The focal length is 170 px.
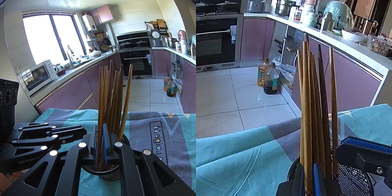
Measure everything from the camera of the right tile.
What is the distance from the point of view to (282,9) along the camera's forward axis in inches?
72.61

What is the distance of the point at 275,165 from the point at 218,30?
2.139 metres

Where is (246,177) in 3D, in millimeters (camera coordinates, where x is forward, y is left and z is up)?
(217, 72, -113)

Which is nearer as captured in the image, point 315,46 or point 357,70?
point 357,70

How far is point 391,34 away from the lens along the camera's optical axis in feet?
12.109

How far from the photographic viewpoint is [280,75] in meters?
1.833

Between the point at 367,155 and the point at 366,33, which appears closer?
the point at 367,155

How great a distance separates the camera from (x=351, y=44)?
890 millimetres

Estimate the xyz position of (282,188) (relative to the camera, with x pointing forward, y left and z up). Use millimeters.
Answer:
(88, 8, -53)

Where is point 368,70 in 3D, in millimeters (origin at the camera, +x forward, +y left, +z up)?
(728, -343, 141)

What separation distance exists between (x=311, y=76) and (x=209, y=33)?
2.187 m

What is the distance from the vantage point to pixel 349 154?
11.8cm

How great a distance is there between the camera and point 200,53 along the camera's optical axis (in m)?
1.930

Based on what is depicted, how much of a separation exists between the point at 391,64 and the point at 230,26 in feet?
6.301

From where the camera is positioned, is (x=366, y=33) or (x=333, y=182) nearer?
(x=333, y=182)

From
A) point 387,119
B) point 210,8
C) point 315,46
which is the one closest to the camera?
point 387,119

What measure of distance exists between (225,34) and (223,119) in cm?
120.5

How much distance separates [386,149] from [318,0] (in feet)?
5.867

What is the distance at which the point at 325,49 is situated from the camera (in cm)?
102.7

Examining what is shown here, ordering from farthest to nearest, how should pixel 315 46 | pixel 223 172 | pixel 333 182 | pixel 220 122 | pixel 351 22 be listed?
pixel 351 22
pixel 220 122
pixel 315 46
pixel 223 172
pixel 333 182

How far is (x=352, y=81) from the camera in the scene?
82.9 centimetres

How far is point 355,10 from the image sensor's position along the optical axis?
306.0 cm

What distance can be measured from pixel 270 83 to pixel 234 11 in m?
1.227
